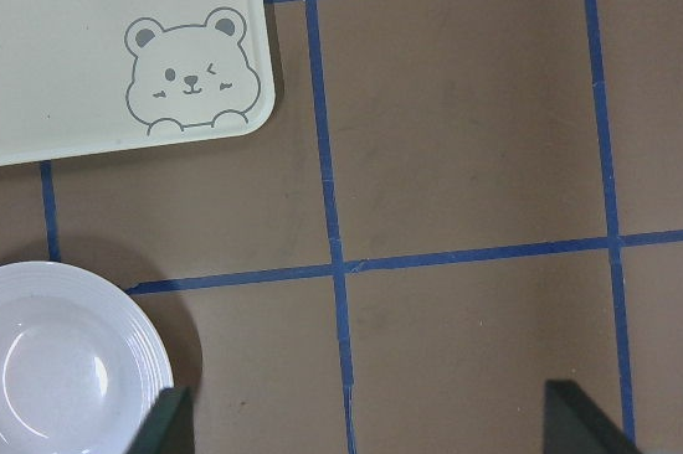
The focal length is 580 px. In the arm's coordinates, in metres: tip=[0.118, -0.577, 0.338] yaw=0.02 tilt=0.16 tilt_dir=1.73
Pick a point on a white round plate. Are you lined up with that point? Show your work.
White round plate: pixel (41, 373)
Going straight down, the gripper lands at: (346, 272)
Error right in the picture ≈ -0.268 m
Error up in the picture ≈ -0.082 m
Picture right, in the arm's axes = (cos(yaw), sin(yaw)) = (cos(0.02), sin(0.02)) = (1.000, 0.020)
Picture up, in the arm's axes = (-sin(yaw), cos(yaw)) = (-0.020, 1.000)
Move = error right × picture right + error up × picture up = -0.268 × (1.000, 0.020) + (-0.082) × (-0.020, 1.000) = (-0.266, -0.087) m
Goal = tip + move = (0.118, -0.577) + (-0.266, -0.087) = (-0.148, -0.664) m
Distance to move = √((-0.266)² + (-0.087)²) = 0.280 m
Lined up (within 0.02 m)? 0.280 ≥ 0.02, so no
